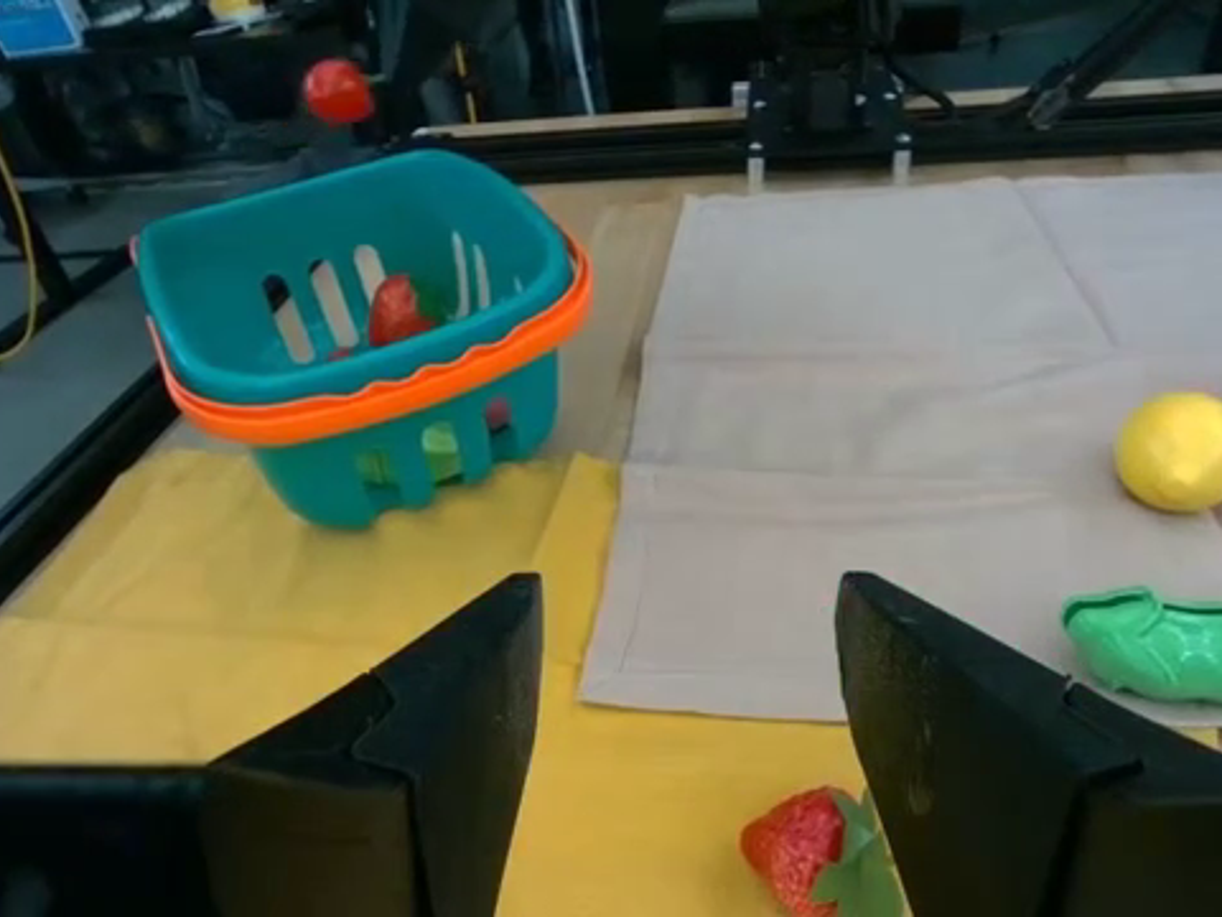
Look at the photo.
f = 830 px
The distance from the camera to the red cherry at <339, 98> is 33.2 cm.
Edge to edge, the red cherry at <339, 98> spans 2.7 cm.
